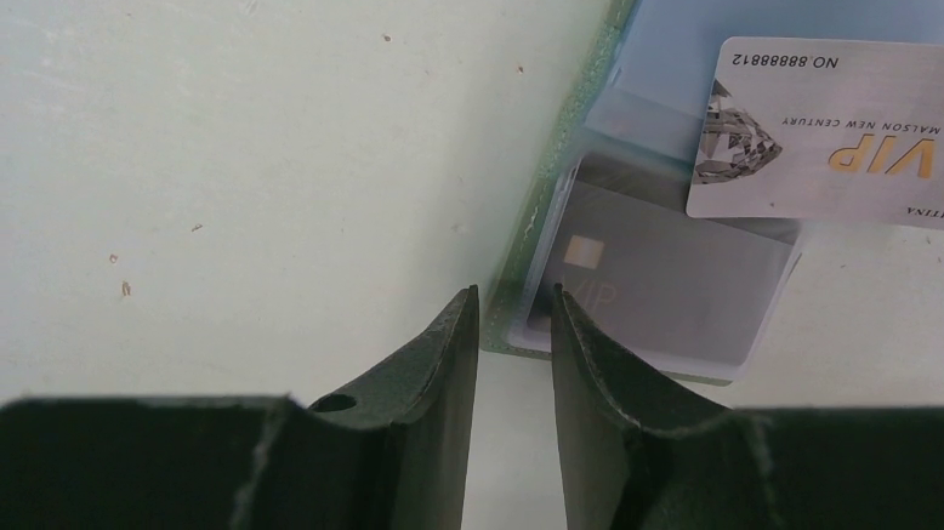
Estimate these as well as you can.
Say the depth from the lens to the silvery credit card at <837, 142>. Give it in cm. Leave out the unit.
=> 13.6
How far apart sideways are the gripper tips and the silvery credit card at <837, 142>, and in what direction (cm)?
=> right 8.5
